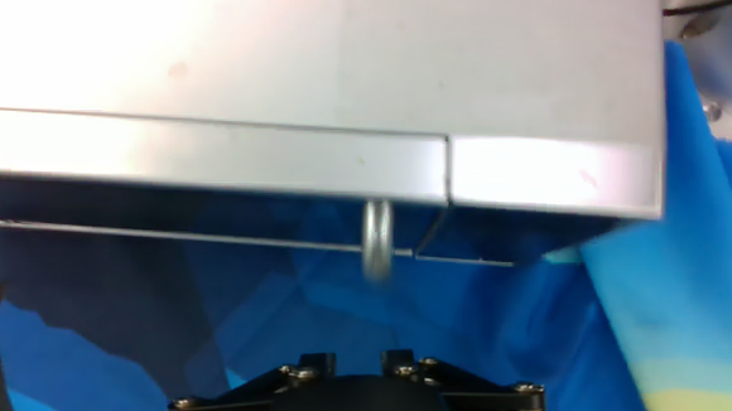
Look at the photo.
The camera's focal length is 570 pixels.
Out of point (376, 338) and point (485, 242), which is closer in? point (485, 242)
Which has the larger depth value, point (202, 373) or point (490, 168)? point (202, 373)
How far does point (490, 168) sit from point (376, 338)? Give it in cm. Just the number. 28.4
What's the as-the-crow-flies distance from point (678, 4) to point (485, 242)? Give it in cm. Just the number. 29.7
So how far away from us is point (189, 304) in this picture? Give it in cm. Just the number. 46.8
